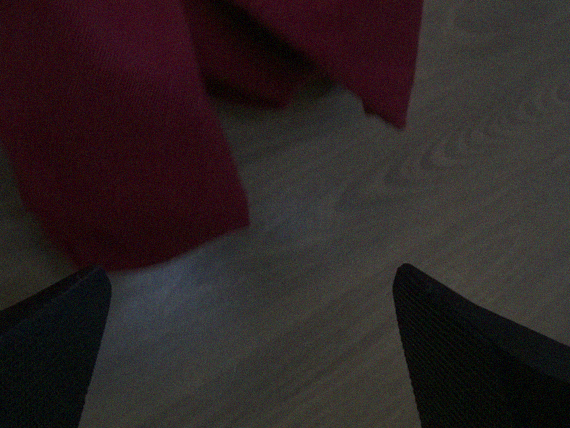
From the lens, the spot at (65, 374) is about 11.6cm away.
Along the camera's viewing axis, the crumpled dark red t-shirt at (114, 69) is 13.5cm out.
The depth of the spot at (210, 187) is 15.5cm.
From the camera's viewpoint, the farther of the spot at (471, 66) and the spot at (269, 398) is the spot at (471, 66).
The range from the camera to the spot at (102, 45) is 13.3cm.
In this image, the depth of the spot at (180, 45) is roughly 14.5cm.
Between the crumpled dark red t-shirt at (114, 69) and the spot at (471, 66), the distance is 25.1cm.
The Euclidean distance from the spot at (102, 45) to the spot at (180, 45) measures 2.2cm.
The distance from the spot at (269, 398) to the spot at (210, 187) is 13.3cm.
